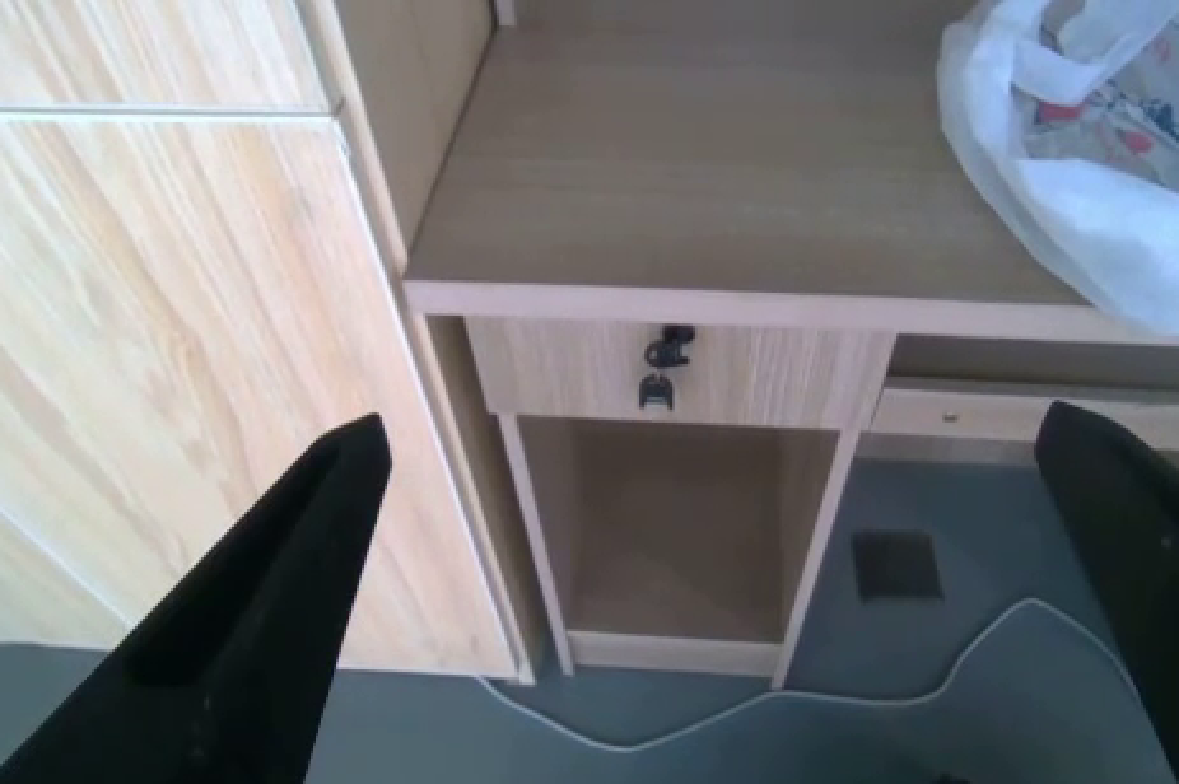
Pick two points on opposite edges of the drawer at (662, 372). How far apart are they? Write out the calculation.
True span: about 29.2 cm
Opposite edges: (480, 366), (880, 381)
Span in the image = sqrt((880 - 480)^2 + (381 - 366)^2) = 400 px
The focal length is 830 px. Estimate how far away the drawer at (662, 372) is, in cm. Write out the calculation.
Distance = focal length * true span / span in the image = 830 * 29.2 / 400 = 60.6 cm
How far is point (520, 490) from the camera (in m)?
0.77
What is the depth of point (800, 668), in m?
1.13
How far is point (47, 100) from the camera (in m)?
0.45
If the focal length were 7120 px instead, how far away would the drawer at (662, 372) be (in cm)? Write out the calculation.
Distance = focal length * true span / span in the image = 7120 * 29.2 / 400 = 519.8 cm
